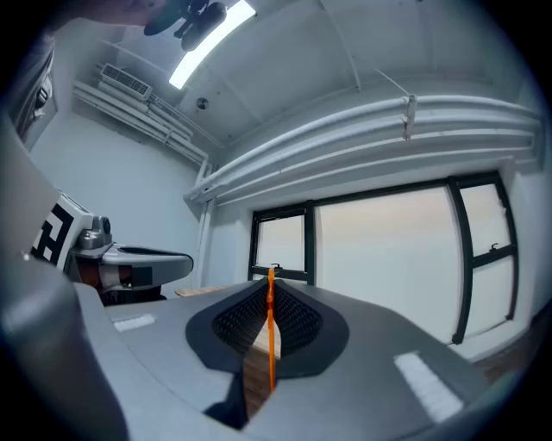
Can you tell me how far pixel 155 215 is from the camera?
5.073 ft

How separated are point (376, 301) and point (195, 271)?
233.0 centimetres

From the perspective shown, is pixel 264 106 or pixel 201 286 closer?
pixel 264 106

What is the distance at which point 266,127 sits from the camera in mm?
1793

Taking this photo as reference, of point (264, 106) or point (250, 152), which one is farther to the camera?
point (264, 106)

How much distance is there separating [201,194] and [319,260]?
77.39 inches

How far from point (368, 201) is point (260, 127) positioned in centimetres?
185.5

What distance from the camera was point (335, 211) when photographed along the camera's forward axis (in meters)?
1.383

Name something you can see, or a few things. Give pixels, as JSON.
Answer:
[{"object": "thin orange star stick", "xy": [270, 344]}]

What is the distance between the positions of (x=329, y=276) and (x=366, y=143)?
128.5 centimetres

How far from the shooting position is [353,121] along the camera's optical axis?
0.683 metres

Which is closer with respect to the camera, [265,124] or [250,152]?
[250,152]

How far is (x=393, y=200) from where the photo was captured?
1048mm

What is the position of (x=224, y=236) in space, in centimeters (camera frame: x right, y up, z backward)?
(-77.7, -25.8, -185.9)

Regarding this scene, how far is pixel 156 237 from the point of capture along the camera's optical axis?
1.525 metres

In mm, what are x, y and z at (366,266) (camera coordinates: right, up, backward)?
(859, -457, -1072)

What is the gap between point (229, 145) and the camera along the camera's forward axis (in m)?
2.171

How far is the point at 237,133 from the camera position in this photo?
1981mm
